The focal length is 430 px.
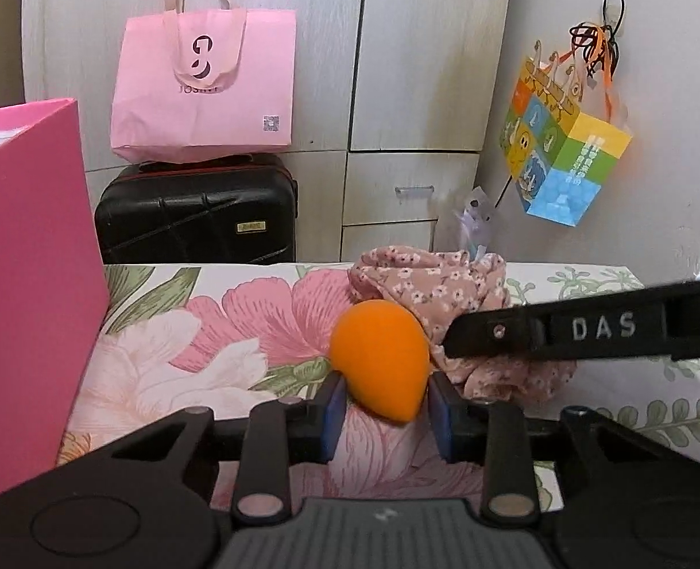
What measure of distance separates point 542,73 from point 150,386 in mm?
727

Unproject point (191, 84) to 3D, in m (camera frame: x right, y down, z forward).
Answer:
(-0.269, -0.331, 0.624)

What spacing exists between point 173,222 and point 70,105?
1.759 feet

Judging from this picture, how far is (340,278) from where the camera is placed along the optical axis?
0.802 feet

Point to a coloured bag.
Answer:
[564,156]

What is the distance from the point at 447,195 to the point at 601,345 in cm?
99.6

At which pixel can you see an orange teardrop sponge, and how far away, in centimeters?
[381,360], 14.3 centimeters

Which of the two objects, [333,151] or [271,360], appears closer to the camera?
[271,360]

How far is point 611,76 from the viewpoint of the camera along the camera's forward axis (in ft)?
1.79

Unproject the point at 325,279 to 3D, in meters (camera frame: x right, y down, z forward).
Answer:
(-0.014, -0.003, 0.242)

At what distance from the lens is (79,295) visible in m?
0.17

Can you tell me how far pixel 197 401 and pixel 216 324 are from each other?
48 mm

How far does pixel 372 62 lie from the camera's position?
80.2 centimetres

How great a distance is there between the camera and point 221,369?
0.18m

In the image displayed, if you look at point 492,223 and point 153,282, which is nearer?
point 153,282

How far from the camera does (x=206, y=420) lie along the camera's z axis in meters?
0.09

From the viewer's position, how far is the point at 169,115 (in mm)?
627

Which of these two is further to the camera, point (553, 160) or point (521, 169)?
point (521, 169)

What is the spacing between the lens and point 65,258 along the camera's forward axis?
15.3 cm
